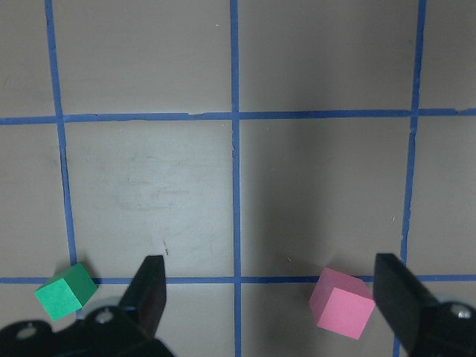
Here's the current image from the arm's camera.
**If the green cube at (x=68, y=290) and the pink cube at (x=343, y=304) were packed in a box in reverse order from how the photo shows them, which side would the pink cube at (x=343, y=304) be on, left or right?**
left

**Pushing the pink cube at (x=343, y=304) from its right side in the image, would it travel toward the edge or the middle of the photo?**
the middle

**In the camera view, which side of the green cube at (x=68, y=290), left or right, faces toward the gripper?**
right

